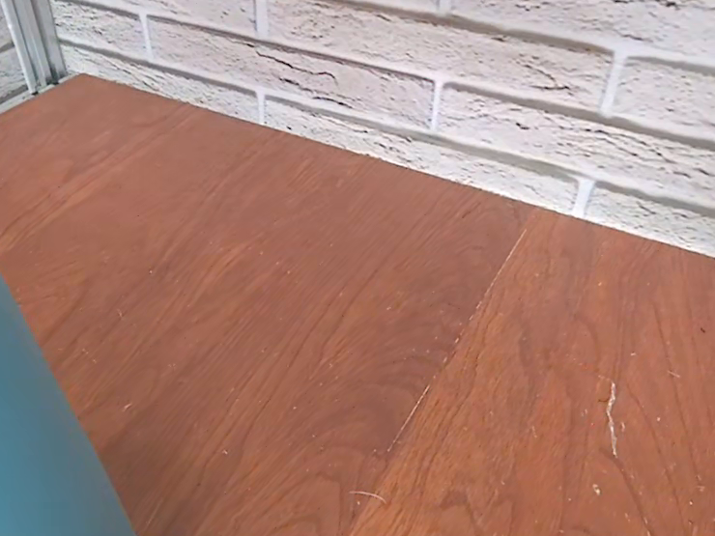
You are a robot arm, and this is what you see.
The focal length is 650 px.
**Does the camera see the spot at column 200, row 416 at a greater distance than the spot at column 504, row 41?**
no

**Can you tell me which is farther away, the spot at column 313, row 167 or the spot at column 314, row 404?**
the spot at column 313, row 167

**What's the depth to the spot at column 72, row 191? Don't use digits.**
fifty-three centimetres

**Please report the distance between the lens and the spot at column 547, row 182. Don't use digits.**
fifty-two centimetres

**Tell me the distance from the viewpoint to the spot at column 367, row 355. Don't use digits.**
forty centimetres

